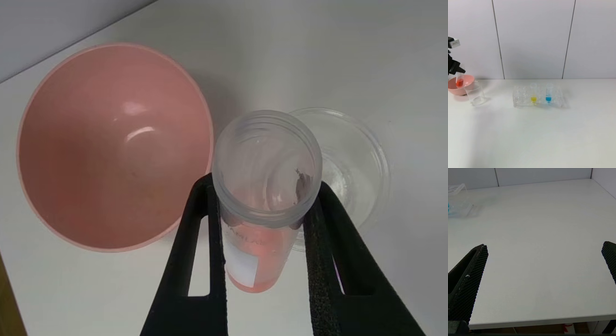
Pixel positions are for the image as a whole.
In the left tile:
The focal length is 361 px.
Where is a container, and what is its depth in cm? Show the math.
Pixel: (352, 168)
Endpoints: (325, 108), (377, 216)
Apparent size = √((377 − 325)² + (216 − 108)²) = 120 px
Real size ≈ 10.1 cm
Depth = focal length × real size ÷ apparent size = 361 × 10.1 ÷ 120 = 30.4 cm
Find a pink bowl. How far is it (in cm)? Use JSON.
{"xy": [113, 145], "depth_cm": 32.1}
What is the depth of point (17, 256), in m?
0.352
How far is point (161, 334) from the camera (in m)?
0.071
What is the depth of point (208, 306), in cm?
7.7
